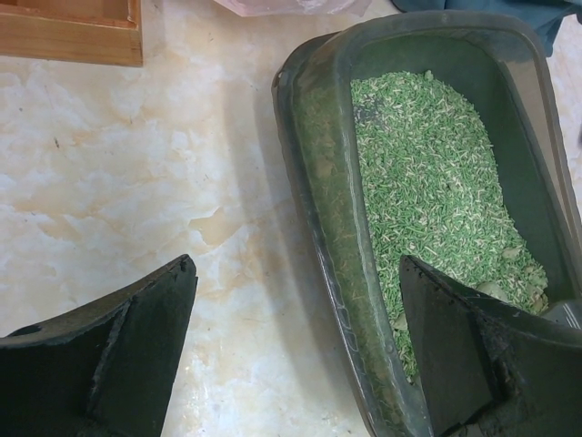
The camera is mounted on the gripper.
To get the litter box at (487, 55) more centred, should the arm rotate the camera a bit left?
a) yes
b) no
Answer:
b
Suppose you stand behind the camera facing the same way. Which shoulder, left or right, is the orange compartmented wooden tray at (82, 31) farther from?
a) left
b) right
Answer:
b
